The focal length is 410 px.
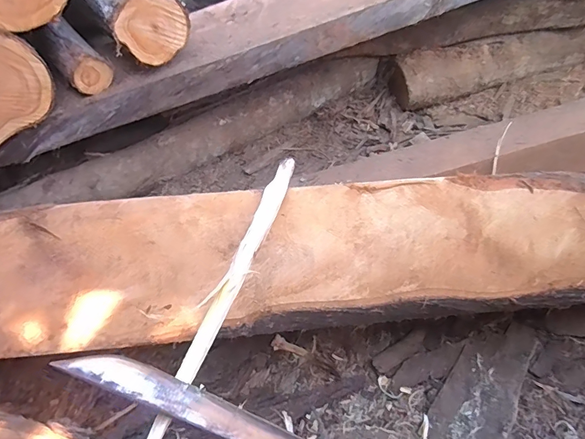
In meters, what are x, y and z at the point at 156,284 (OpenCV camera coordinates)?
(-0.254, 0.122, 0.792)

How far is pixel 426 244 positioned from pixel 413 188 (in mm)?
114

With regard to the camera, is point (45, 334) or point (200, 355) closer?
point (200, 355)

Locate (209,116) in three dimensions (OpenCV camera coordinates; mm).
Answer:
(-284, -356, 1444)

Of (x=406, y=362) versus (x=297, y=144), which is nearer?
(x=406, y=362)

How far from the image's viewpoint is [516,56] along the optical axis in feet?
5.149

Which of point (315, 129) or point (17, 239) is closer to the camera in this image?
point (17, 239)

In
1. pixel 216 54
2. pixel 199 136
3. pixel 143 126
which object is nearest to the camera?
pixel 216 54

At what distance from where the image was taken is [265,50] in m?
1.124

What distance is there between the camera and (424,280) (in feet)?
2.605

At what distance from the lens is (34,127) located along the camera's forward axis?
1.089m

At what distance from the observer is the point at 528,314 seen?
3.253 feet

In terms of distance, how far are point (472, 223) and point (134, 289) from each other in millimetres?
663

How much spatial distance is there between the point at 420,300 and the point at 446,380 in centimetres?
26.0

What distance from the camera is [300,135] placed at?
151.9 centimetres

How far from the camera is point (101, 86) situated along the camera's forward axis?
1.112 meters

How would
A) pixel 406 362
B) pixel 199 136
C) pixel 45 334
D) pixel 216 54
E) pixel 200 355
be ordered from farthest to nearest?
1. pixel 199 136
2. pixel 216 54
3. pixel 406 362
4. pixel 45 334
5. pixel 200 355

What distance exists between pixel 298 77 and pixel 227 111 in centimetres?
29.5

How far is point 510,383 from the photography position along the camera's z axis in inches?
34.63

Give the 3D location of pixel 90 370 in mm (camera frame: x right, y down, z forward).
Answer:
(-184, 138, 388)

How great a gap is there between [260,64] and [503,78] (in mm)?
1009

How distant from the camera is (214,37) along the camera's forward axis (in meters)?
1.190

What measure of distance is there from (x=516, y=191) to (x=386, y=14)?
2.101 feet
